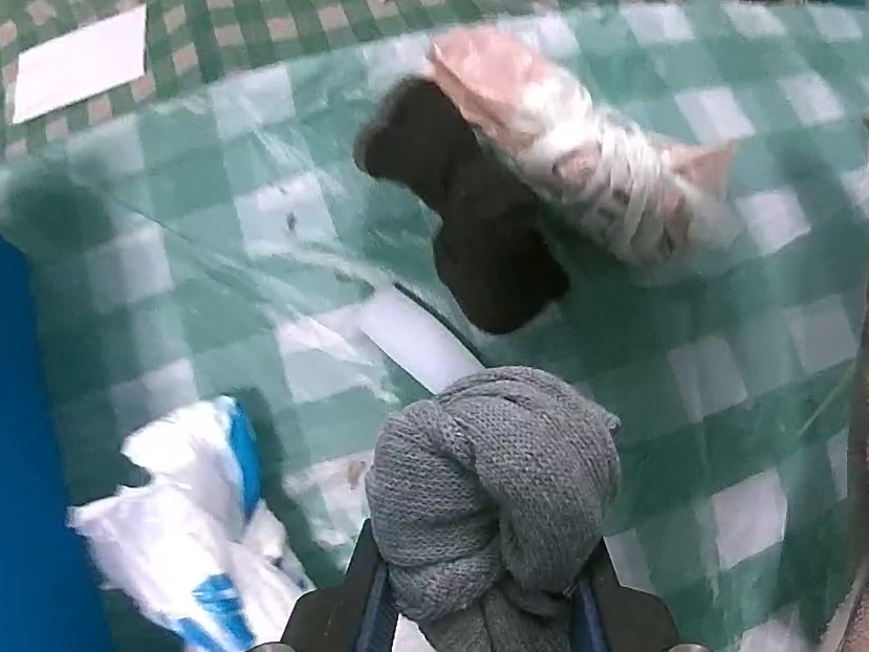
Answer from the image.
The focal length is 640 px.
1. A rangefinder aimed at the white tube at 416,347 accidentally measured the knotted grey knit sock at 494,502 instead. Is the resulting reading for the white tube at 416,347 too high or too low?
too low
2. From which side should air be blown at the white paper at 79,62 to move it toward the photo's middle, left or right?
left
